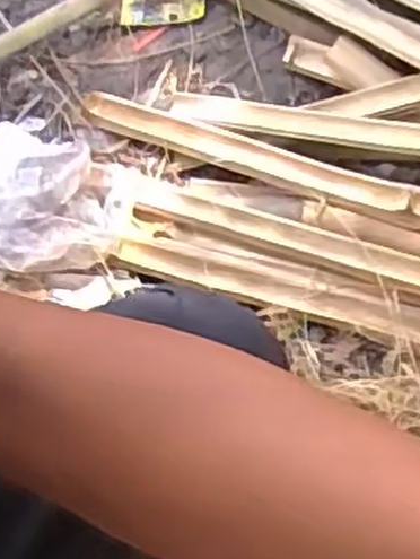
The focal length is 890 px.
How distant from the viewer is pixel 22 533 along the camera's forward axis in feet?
1.356

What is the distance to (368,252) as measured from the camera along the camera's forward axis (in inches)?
35.29

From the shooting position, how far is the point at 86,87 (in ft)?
3.432

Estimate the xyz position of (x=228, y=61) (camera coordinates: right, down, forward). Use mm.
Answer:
(22, -261, 1049)

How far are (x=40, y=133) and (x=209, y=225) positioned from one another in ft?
0.785

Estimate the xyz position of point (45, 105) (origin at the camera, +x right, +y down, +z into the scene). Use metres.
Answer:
(-0.194, -0.206, 1.038)

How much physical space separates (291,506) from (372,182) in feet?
2.220

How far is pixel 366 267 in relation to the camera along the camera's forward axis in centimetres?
89.5

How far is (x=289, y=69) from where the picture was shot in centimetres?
102.5

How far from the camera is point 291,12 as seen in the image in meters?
1.026

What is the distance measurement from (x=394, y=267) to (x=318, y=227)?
0.088 m

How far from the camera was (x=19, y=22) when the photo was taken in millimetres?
1089

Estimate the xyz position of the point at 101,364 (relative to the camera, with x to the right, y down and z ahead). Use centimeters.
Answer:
(-3.7, 2.8, 30.8)

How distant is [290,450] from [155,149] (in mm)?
749

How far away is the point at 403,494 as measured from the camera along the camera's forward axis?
0.858 feet

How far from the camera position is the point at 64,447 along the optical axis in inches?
12.10
